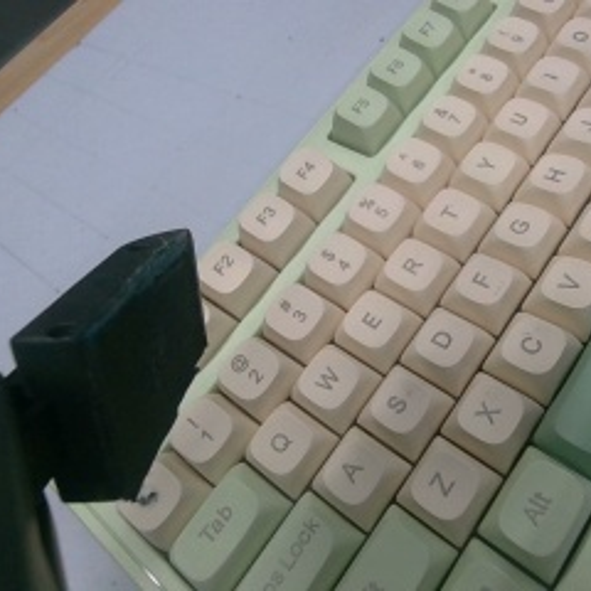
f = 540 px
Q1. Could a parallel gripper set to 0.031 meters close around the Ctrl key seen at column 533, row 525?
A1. yes

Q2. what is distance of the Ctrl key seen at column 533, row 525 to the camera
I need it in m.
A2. 0.108 meters

